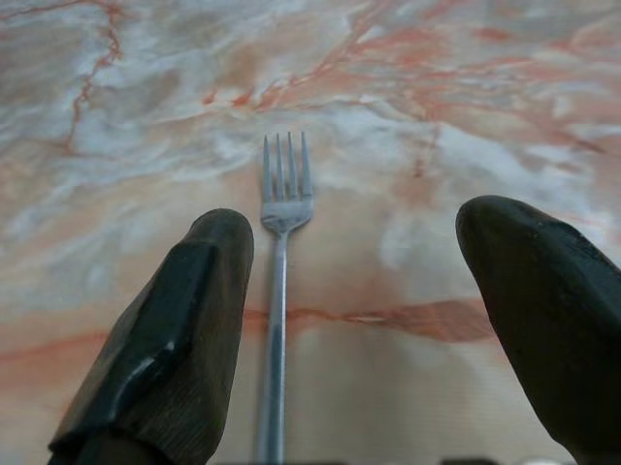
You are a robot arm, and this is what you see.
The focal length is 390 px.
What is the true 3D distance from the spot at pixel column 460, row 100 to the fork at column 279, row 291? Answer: Best guess: 153 mm.
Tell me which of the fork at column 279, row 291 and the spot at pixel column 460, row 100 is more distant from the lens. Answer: The spot at pixel column 460, row 100 is the more distant one.
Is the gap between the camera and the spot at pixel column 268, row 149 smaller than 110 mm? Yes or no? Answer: No
